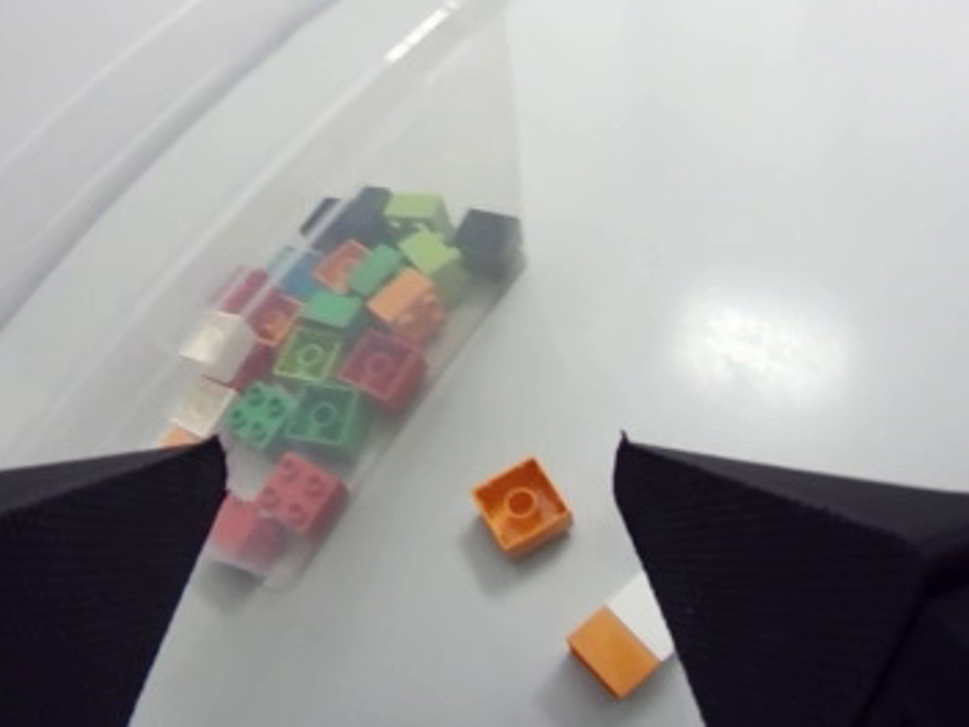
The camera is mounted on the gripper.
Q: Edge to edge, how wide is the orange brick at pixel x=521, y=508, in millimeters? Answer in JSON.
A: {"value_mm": 35}
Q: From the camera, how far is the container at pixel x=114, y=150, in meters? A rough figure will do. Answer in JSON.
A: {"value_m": 0.29}
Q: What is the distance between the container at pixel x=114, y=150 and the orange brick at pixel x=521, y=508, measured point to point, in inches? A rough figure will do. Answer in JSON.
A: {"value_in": 10}
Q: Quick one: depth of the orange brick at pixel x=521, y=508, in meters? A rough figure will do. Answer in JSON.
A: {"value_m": 0.25}
